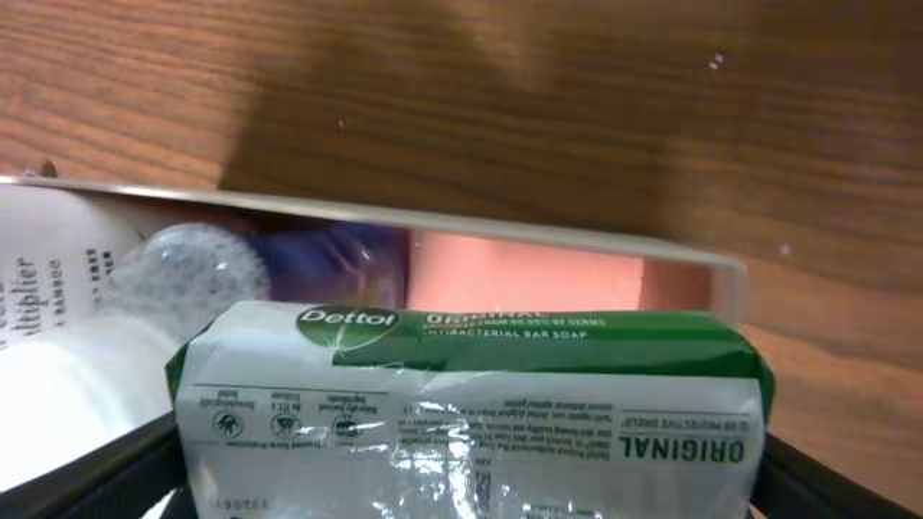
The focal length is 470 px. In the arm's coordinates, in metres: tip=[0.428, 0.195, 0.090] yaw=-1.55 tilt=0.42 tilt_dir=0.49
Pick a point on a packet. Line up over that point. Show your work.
Packet: at (364, 411)
Spot straight below the gripper: (456, 429)
Gap right in the image: about -0.008 m
Gap up in the image: about 0.014 m
Image right, in the arm's axes = (cos(yaw), sin(yaw)) = (cos(-1.55), sin(-1.55)) = (0.021, -1.000)
Image up, in the arm's axes = (-sin(yaw), cos(yaw)) = (1.000, 0.021)
Move = gap right * image right + gap up * image up = -0.008 * (0.021, -1.000) + 0.014 * (1.000, 0.021) = (0.014, 0.008) m
Target = tip + move = (0.428, 0.195) + (0.014, 0.008) = (0.442, 0.203) m
Length of the move = sqrt(0.014^2 + 0.008^2) = 0.016 m
Already lined up (within 0.02 m)? 0.016 < 0.02, so yes
